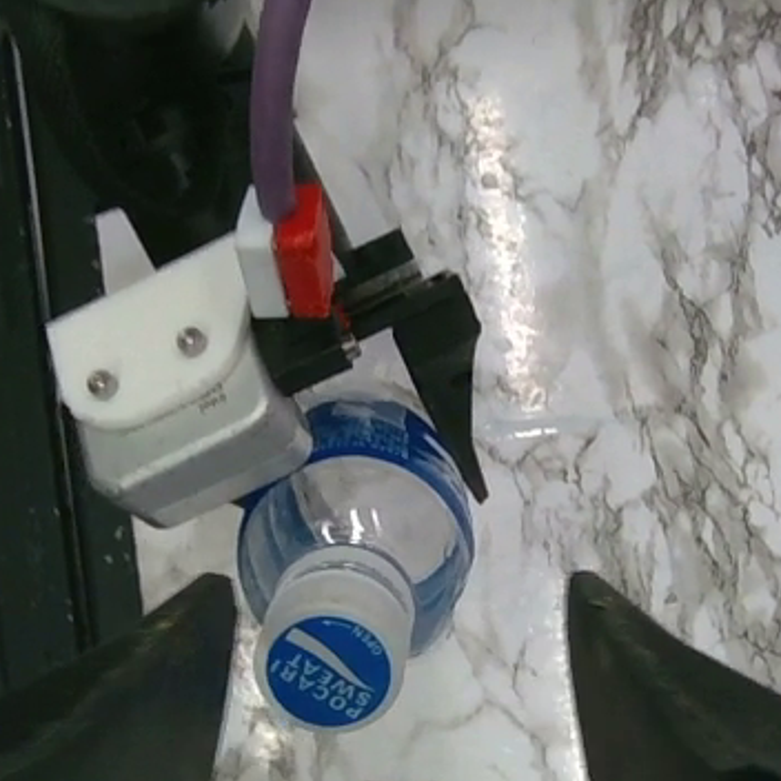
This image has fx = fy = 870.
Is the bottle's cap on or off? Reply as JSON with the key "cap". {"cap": "on"}
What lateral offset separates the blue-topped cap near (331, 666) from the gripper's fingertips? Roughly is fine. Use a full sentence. Measured left/right from the fingertips, the blue-topped cap near (331, 666) sits 14 mm to the left.
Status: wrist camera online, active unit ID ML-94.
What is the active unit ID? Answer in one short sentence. The active unit ID is ML-94.
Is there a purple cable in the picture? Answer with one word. Yes
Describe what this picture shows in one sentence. A clear plastic Pocari Sweat bottle stands on a white marble-patterned surface beside a robot gripper with a silver camera and a purple cable, while two dark gripper fingers show at the lower edges.
